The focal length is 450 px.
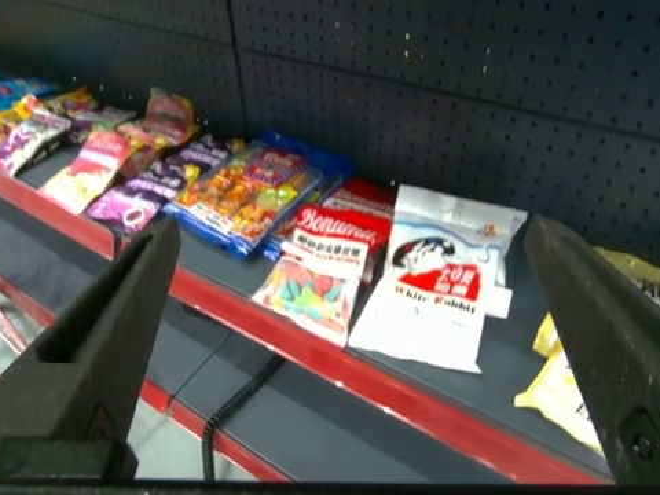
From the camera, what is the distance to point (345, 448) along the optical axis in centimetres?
81.1

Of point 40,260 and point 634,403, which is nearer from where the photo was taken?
point 634,403

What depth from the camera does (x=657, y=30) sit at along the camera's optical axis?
0.43 metres

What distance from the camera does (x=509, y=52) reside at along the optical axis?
0.50m

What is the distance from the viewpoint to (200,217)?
605 millimetres

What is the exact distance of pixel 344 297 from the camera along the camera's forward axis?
519 millimetres

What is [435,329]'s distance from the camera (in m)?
0.48

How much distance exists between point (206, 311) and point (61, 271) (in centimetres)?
73.7

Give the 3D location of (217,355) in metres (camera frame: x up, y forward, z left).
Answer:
(-0.227, 0.942, 0.233)

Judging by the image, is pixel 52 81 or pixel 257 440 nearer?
pixel 257 440

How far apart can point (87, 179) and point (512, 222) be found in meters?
0.62

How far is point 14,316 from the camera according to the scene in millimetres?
1111

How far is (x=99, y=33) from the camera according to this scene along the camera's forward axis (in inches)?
33.11

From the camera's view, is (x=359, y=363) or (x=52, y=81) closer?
(x=359, y=363)

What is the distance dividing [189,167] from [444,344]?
1.572 ft

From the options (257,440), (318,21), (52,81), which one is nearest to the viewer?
(318,21)

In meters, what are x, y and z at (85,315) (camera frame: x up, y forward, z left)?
(-0.013, 0.088, 0.048)

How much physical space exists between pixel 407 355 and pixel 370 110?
347 millimetres

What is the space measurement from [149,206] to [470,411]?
498 millimetres

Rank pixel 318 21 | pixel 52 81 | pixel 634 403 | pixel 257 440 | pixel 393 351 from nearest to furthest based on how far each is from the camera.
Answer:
1. pixel 634 403
2. pixel 393 351
3. pixel 318 21
4. pixel 257 440
5. pixel 52 81

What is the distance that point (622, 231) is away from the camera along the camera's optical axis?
0.56 meters

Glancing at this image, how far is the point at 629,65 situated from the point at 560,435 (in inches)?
14.40

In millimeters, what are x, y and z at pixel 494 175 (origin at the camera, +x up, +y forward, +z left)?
(95, 604, -218)
